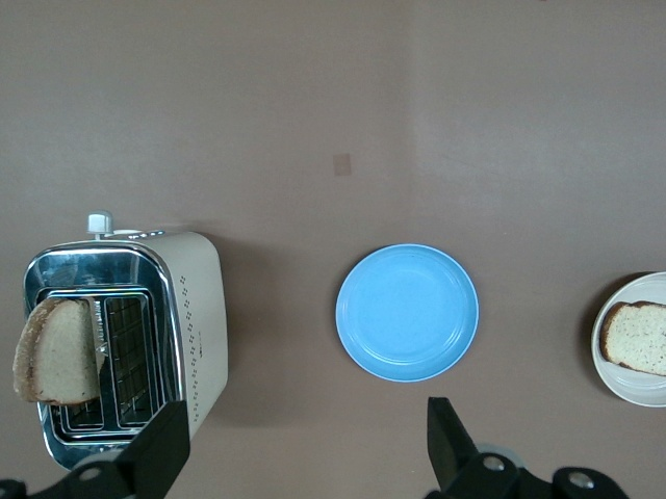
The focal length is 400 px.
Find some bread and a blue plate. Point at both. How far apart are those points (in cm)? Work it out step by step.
Bread: pixel (632, 338), depth ≈ 56.7 cm
Blue plate: pixel (408, 301), depth ≈ 57.4 cm
Difference across the image ≈ 32.2 cm
Depth difference = 57.4 − 56.7 = 0.7 cm
Total distance = √(difference across the image² + depth difference²) = √(32.2² + 0.7²) = 32.2 cm
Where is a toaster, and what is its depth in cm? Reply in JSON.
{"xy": [151, 288], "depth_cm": 39.7}
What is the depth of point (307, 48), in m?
0.538
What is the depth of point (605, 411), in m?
0.600
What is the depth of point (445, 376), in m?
0.596
